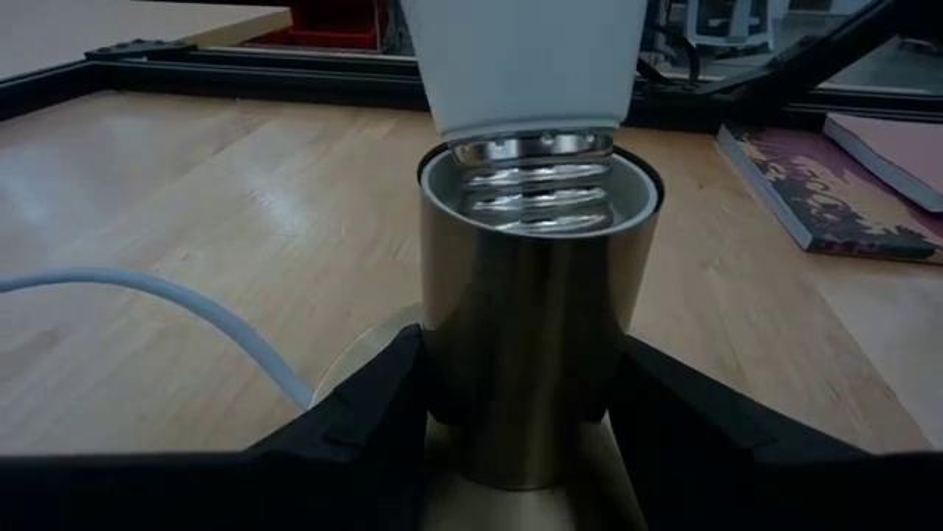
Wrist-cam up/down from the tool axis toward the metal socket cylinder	up
